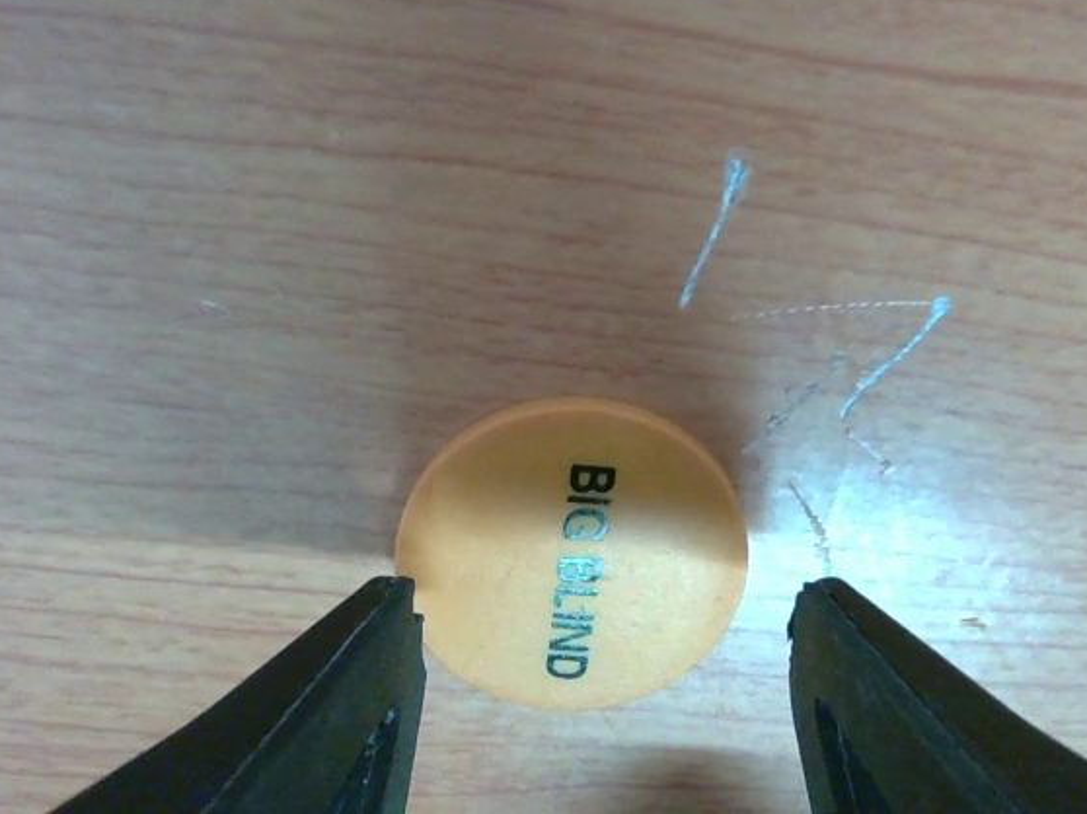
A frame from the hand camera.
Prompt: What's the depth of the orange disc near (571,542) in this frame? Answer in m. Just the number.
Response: 0.098

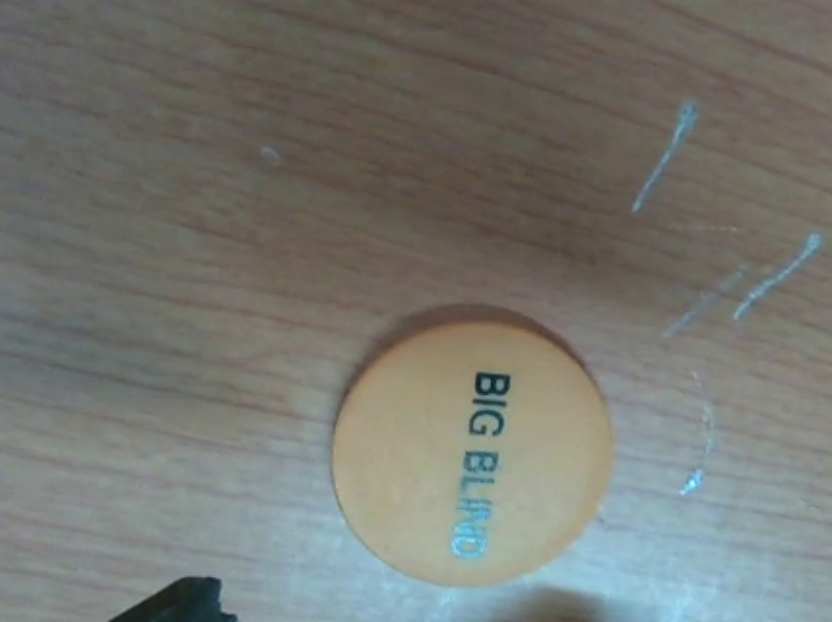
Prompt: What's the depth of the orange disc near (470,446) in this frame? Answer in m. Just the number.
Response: 0.131

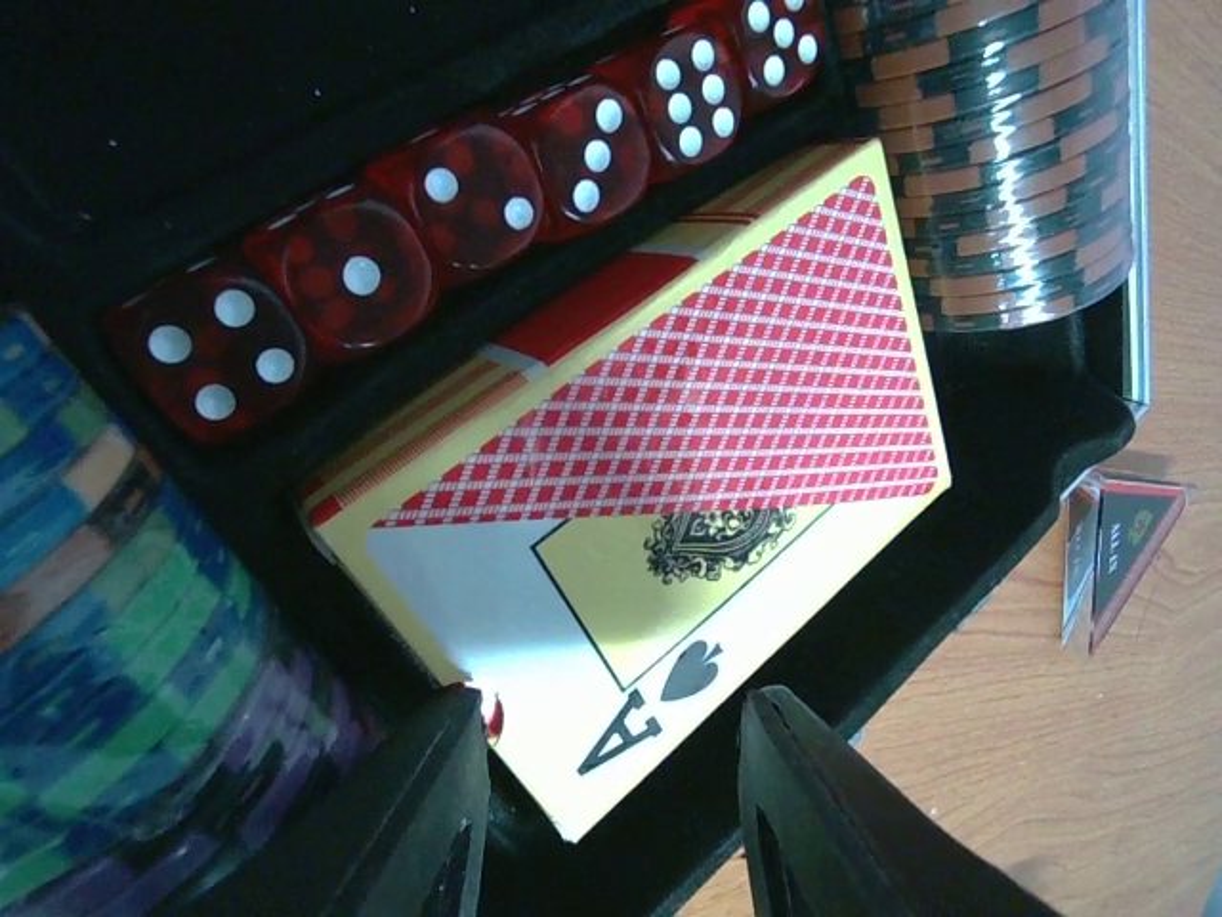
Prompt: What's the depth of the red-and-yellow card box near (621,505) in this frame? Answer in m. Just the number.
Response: 0.094

